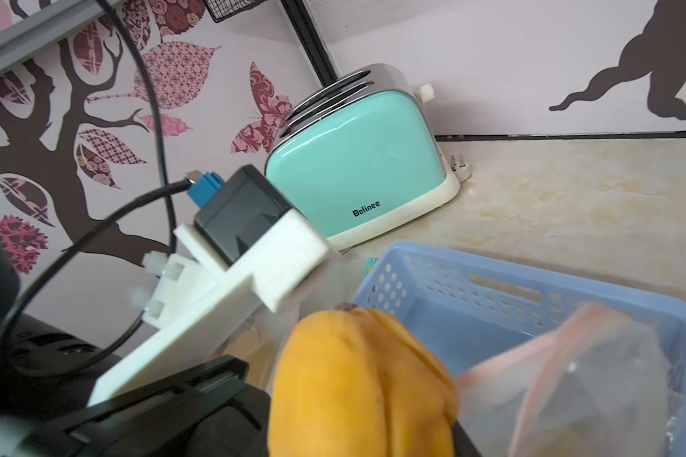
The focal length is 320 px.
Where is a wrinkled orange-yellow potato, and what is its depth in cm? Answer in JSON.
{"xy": [362, 407], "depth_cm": 6.8}
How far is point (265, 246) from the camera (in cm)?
10.9
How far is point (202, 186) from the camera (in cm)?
12.7
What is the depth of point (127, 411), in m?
0.096
